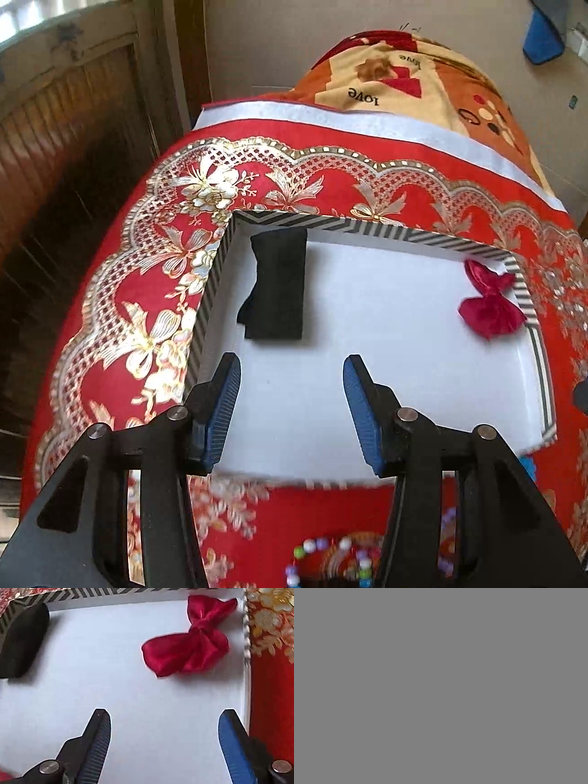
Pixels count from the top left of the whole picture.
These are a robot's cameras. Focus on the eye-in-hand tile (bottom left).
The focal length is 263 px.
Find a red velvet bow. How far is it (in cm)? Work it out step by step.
Pixel: (188, 642)
Endpoints: (157, 676), (233, 599)
Apparent size = sqrt((233 - 157)^2 + (676 - 599)^2) = 108 px
Real size ≈ 9.8 cm
Depth = focal length * real size / apparent size = 263 * 9.8 / 108 = 23.9 cm
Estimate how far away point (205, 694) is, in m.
0.224
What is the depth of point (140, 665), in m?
0.259
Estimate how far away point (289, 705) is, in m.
0.199
